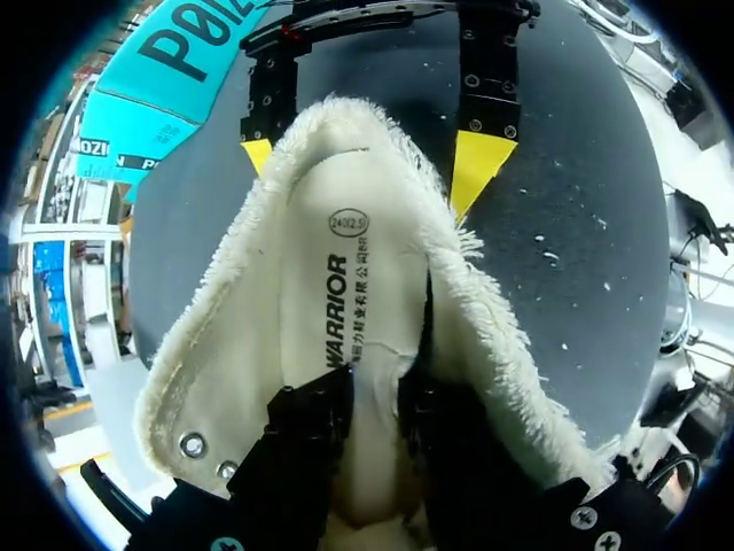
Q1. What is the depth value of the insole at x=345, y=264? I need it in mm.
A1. Approximately 102 mm.

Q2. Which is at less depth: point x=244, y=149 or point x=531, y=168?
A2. Point x=531, y=168, by the look of it.

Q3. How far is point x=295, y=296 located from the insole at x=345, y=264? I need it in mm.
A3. 26 mm or so.

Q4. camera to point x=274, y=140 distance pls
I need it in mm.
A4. 87 mm.

